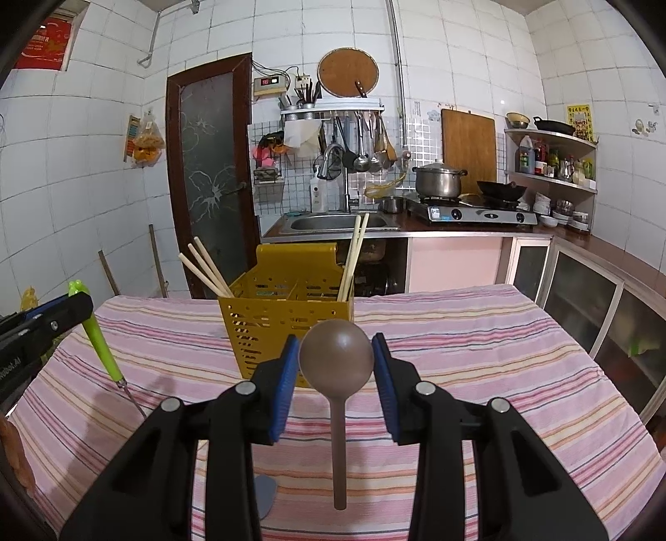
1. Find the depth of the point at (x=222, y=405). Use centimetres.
Estimated at 6.6 centimetres.
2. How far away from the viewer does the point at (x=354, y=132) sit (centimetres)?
Maybe 130.6 centimetres.
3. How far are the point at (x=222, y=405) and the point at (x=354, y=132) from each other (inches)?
Somewhere around 59.3 inches.
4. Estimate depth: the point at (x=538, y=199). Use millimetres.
I'd say 1360 millimetres.
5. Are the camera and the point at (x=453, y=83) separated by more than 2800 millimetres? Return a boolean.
False
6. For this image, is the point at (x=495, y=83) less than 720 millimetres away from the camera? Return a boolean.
False
